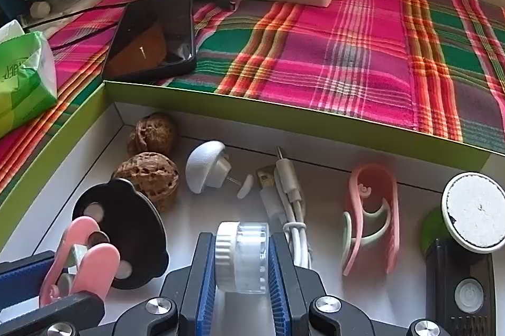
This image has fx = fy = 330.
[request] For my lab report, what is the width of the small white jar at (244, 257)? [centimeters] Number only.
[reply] 1.7
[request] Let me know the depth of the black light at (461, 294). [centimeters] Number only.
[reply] 8.7
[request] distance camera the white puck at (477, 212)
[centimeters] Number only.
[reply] 9.6
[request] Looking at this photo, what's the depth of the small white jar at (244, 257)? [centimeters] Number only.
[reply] 10.4
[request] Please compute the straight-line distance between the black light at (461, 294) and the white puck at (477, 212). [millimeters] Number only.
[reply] 31
